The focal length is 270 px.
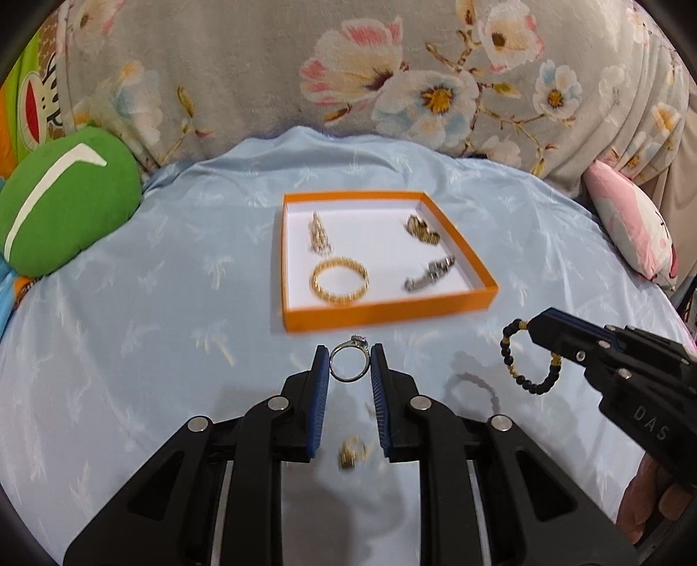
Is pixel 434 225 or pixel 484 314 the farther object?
pixel 434 225

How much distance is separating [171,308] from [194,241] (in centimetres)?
10.7

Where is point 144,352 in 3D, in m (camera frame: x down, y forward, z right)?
(0.064, 0.187, -0.187)

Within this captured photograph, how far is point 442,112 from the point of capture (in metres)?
0.43

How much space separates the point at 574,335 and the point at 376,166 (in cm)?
40.4

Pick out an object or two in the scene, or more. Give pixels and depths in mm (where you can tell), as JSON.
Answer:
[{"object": "small clear stone setting", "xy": [350, 362]}, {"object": "grey floral fabric", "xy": [392, 79], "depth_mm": 380}, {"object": "white floor", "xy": [385, 279], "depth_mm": 282}, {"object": "round gold-coloured chain-link bangle", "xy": [340, 279]}]

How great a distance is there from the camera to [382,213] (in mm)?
376

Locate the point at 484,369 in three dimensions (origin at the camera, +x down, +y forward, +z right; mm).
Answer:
(77, 206, 120)

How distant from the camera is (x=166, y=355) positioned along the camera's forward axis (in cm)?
19.0

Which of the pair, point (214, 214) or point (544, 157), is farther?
point (544, 157)

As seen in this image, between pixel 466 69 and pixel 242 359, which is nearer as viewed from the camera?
pixel 242 359

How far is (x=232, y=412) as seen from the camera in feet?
0.55

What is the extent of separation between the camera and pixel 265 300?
249 mm

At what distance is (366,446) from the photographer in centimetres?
15.8

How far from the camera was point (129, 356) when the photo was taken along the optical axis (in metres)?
0.18

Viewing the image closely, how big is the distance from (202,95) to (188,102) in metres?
0.03

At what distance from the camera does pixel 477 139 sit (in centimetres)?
49.9
